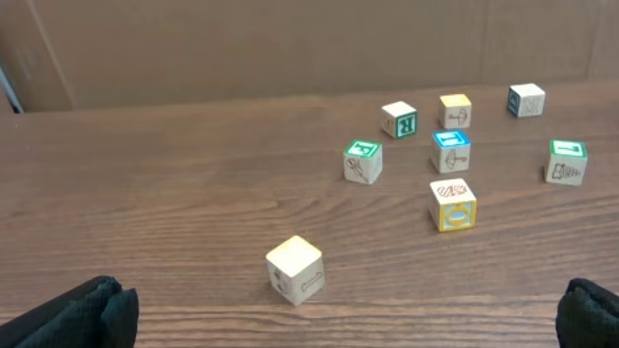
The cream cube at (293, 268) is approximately 2in in width.
